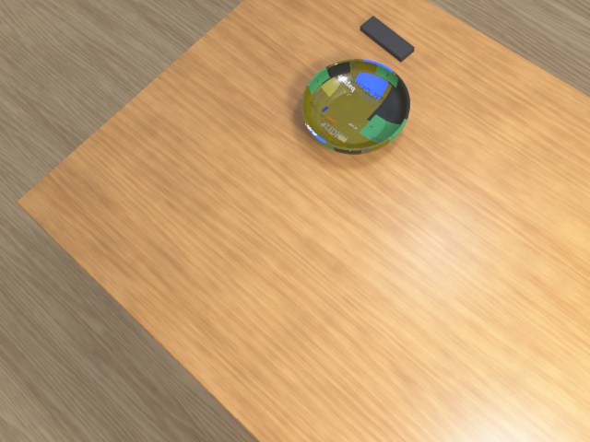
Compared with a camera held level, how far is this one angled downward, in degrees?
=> 65°.
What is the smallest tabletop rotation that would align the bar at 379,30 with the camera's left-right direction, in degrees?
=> 48°.
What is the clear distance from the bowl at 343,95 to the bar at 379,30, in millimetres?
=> 51 mm.
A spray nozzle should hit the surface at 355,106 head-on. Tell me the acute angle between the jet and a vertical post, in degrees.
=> 0°.
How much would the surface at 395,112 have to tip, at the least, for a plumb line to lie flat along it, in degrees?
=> 58°.
